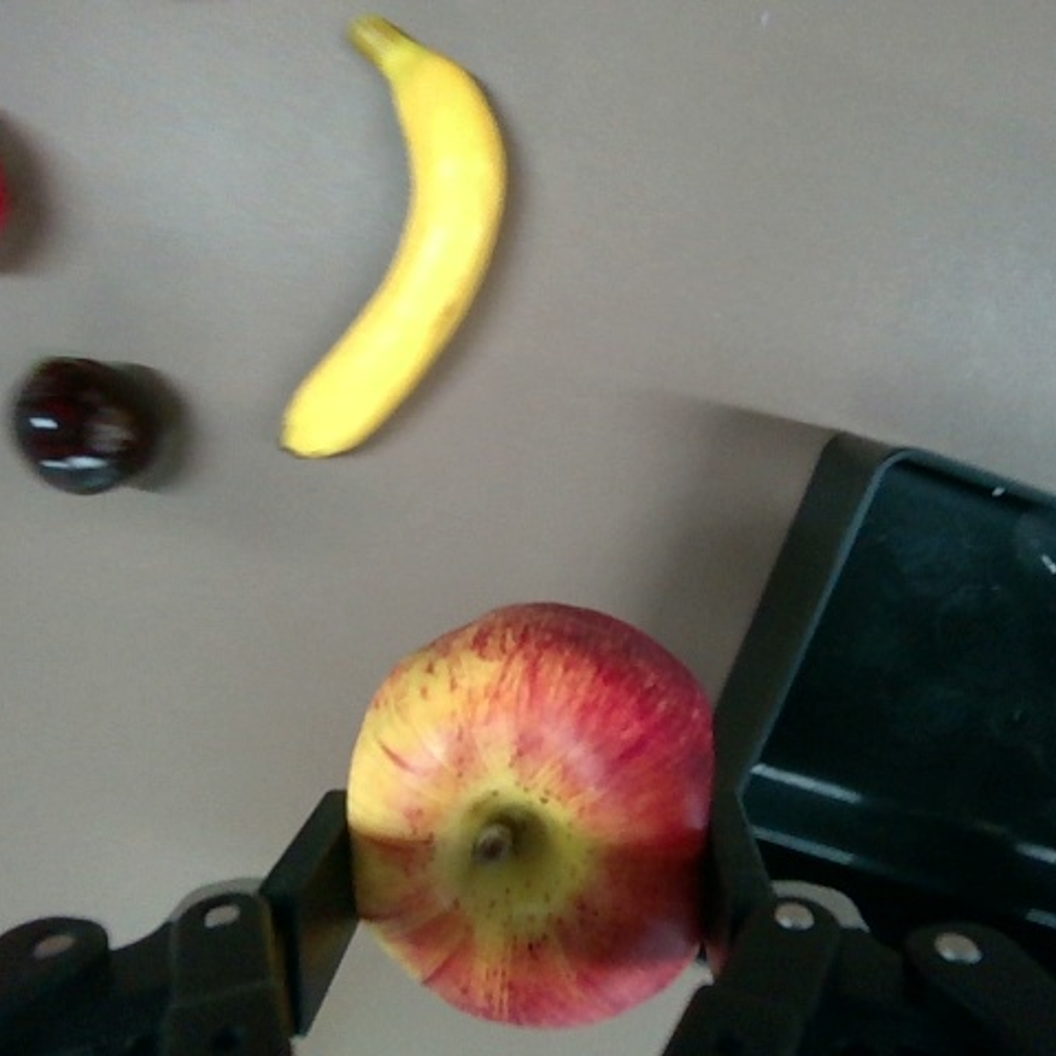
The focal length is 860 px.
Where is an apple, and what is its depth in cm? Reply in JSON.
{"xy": [533, 808], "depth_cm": 13.4}
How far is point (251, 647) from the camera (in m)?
0.454
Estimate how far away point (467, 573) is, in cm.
43.7
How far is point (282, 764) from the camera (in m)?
0.474
